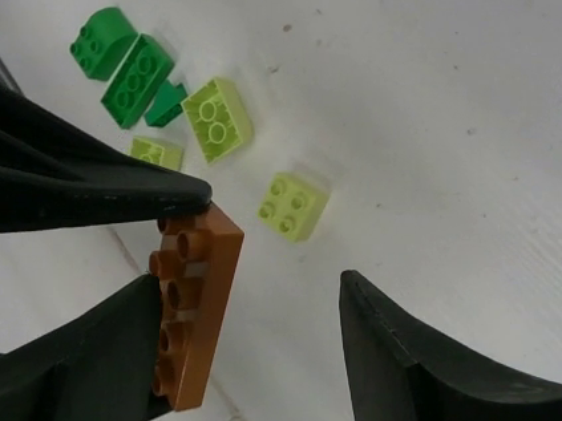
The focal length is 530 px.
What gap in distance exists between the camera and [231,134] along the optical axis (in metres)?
0.331

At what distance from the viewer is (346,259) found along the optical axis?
31.4 cm

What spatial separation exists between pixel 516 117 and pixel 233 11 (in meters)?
0.189

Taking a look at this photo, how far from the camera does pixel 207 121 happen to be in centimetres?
33.5

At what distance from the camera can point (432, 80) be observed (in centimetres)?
28.3

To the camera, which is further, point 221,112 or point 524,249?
point 221,112

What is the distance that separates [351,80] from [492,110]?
0.263ft

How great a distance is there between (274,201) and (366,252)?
6.2 cm

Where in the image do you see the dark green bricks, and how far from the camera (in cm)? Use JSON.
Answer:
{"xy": [136, 80], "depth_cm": 38.2}

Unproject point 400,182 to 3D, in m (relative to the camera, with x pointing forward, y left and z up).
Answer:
(0.295, -0.067, 0.015)

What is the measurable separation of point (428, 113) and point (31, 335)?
1.306 feet

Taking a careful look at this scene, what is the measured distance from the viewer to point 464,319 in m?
0.282

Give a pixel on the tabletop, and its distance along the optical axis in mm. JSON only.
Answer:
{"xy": [465, 41], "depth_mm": 273}

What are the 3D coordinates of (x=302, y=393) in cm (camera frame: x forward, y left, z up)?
(33.6, -1.4, -11.8)

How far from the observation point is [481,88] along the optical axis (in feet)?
0.889

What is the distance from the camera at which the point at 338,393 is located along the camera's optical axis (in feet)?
1.058

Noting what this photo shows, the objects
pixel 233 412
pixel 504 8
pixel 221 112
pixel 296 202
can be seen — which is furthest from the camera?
pixel 233 412

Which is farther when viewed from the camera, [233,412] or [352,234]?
[233,412]

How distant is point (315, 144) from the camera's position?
12.60 inches
